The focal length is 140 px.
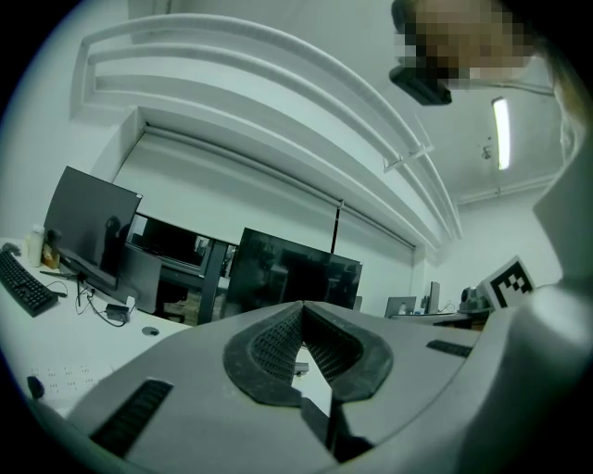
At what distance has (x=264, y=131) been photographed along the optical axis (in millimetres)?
739

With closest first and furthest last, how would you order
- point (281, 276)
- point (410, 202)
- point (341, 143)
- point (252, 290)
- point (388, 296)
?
point (252, 290) → point (281, 276) → point (341, 143) → point (410, 202) → point (388, 296)

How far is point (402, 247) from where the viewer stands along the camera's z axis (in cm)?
173.0

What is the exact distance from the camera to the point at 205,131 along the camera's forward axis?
2.153 feet

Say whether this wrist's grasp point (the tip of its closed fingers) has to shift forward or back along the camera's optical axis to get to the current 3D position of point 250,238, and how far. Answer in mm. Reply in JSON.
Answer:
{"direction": "forward", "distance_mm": 351}

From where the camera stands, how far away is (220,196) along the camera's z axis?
0.79m

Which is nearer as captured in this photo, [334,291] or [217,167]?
[334,291]

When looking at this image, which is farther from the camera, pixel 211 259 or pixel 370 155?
pixel 370 155

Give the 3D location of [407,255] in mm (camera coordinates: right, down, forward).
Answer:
(1657, 307, 1787)

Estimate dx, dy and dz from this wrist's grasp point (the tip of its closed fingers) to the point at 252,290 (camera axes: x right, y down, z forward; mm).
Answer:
(-163, 135, 340)

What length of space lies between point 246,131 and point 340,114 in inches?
22.00

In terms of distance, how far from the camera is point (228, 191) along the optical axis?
2.675 ft

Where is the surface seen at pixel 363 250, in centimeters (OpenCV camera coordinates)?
(66.2, 14.7, 131.8)

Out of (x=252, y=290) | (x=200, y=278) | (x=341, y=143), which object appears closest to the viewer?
(x=252, y=290)

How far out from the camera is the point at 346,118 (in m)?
0.66

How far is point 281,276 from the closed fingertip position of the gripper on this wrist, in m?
0.41

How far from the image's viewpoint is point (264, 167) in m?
0.90

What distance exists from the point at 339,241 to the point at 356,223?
0.30m

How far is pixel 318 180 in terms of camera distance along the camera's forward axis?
99.4 cm

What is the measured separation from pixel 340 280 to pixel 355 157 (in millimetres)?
882

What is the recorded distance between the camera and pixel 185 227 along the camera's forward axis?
68.5cm

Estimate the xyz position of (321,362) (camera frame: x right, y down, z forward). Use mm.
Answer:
(17, 93, 81)

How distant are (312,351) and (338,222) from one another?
3.882ft

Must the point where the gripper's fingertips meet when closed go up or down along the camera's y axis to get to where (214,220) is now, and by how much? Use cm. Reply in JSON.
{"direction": "up", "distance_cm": 14.4}

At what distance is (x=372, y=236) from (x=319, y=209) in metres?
0.74

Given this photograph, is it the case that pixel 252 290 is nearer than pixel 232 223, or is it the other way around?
pixel 252 290

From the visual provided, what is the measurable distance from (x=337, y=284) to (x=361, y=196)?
810mm
